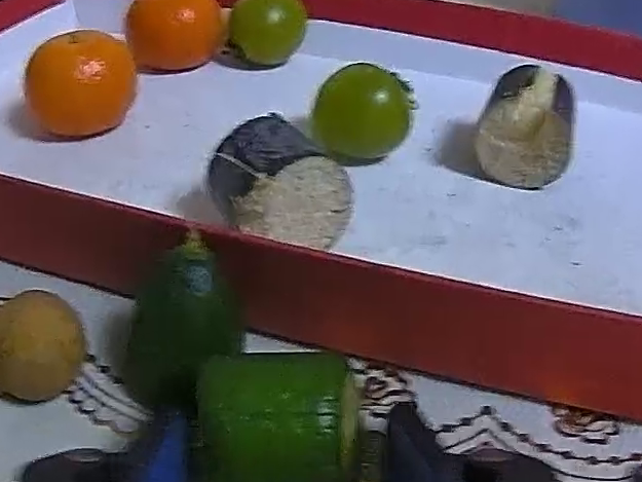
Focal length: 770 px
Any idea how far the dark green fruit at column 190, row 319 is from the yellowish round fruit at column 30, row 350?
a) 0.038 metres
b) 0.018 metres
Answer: a
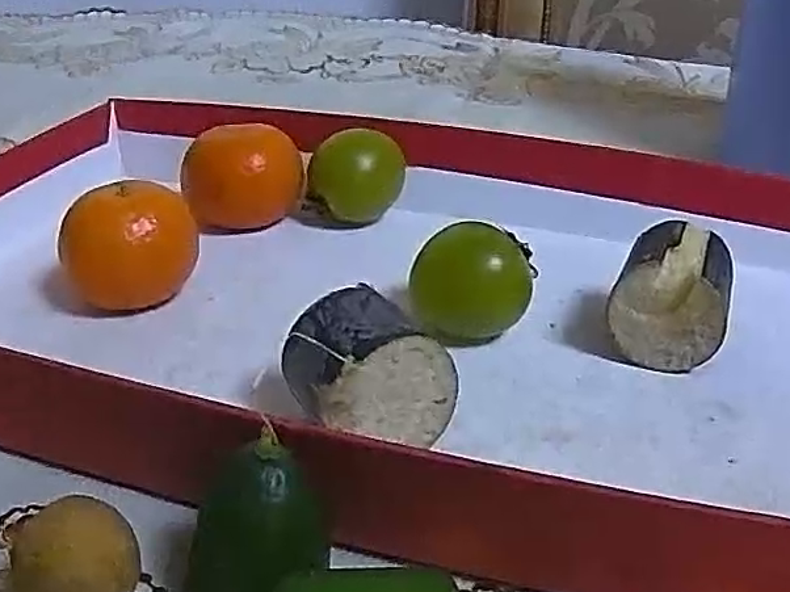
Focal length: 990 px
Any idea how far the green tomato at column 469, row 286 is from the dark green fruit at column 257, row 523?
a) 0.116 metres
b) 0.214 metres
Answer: a
